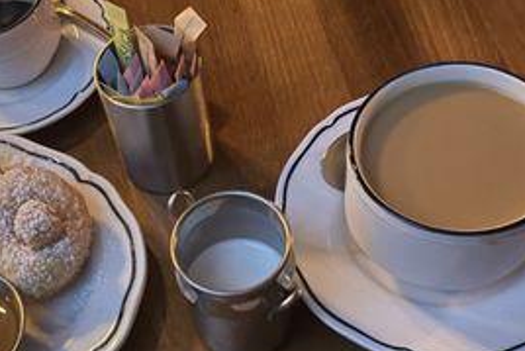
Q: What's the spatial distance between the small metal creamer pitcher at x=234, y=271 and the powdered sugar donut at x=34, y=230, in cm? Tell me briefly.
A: Roughly 10.0cm.
